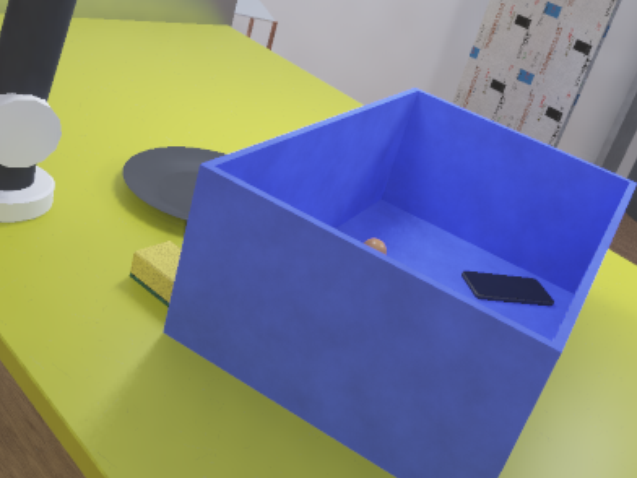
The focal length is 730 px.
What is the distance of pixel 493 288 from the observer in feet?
3.746

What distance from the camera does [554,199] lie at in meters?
1.182

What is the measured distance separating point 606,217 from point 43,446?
1.373 m

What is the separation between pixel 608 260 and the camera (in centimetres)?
138.4

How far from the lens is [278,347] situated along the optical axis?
0.785 m

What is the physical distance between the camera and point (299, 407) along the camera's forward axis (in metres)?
0.797

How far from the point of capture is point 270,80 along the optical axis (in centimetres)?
178.4

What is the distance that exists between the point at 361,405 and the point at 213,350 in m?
0.185

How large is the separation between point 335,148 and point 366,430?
1.393ft

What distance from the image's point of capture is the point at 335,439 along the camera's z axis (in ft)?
2.580

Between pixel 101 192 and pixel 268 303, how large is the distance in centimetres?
44.7

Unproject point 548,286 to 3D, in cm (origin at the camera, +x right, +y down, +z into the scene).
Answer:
(38.8, 8.1, 121.5)

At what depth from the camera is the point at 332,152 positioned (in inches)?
40.51

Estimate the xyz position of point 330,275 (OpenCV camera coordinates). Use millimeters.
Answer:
(13, 36, 723)

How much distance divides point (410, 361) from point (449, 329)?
58 mm

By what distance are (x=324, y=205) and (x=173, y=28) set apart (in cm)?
106.4

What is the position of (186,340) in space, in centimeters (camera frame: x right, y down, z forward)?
(-15.0, 11.5, 85.0)

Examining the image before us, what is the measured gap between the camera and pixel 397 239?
3.995ft
